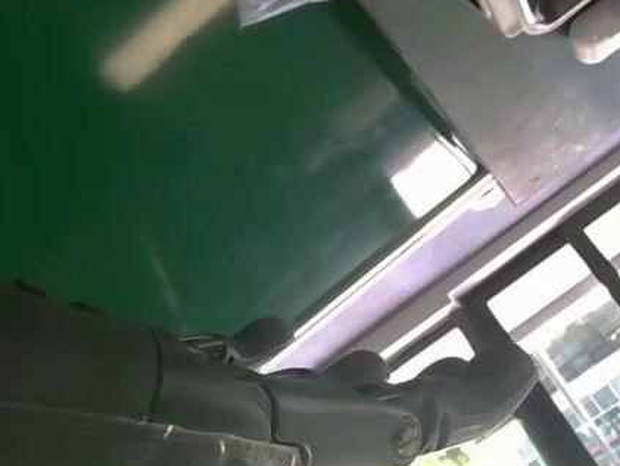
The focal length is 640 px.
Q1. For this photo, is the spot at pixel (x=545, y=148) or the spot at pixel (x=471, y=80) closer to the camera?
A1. The spot at pixel (x=471, y=80) is closer.

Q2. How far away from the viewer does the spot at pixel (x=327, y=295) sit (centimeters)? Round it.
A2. Depth: 75 cm.

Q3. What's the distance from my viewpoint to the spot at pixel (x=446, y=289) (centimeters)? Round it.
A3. Estimated at 227 cm.

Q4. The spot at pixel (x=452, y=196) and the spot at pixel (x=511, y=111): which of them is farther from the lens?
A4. The spot at pixel (x=452, y=196) is the farther one.

